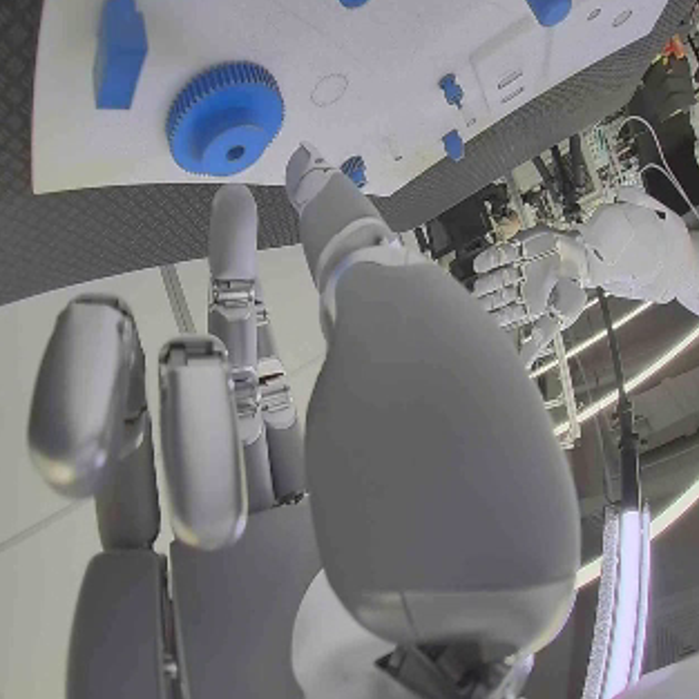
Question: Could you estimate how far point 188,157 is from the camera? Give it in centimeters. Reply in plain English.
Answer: Measured from the camera, point 188,157 is 12.4 centimeters away.

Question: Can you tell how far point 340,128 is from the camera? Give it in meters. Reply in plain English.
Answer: From where the picture was taken, point 340,128 is about 0.198 meters away.

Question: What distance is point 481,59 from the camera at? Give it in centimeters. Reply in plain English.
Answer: The z-distance from the camera to point 481,59 is 16.5 centimeters.

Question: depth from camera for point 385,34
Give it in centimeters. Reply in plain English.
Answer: From the lens, point 385,34 is about 12.4 centimeters away.

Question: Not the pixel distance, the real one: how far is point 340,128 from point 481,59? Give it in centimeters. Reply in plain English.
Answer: In the real scene, point 340,128 and point 481,59 are separated by 11.4 centimeters, point to point.

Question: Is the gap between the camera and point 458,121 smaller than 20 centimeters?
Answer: no

